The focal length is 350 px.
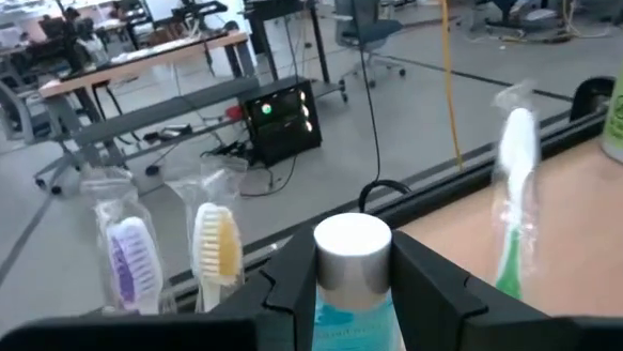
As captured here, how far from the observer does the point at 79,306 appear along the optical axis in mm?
1573

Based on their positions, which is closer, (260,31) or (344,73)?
(260,31)

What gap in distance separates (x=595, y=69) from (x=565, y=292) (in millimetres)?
3207

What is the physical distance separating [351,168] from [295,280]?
206.5 cm

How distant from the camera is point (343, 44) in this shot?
334.1 cm

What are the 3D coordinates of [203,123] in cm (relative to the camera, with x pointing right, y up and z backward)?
(-82.4, 39.6, -267.8)

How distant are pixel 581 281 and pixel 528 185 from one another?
0.15 meters

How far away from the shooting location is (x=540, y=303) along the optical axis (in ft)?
0.76

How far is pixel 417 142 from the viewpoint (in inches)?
87.28

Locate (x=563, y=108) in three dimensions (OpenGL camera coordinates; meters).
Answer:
(1.626, 0.431, -2.175)

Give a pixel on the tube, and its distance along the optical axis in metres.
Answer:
(351, 286), 0.093 metres

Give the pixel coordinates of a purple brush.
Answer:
(129,263)

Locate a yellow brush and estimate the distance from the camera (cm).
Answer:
(219, 246), 12.5 cm

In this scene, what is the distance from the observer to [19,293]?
1757 mm

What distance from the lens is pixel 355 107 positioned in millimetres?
2974

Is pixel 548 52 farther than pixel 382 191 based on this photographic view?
Yes

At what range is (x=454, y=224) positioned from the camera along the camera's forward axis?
1.047ft

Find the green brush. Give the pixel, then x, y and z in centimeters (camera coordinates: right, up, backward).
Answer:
(518,147), at (9.1, 1.2, -14.9)

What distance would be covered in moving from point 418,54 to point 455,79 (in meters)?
0.94

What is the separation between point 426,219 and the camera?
331 mm

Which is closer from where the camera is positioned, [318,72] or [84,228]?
[84,228]
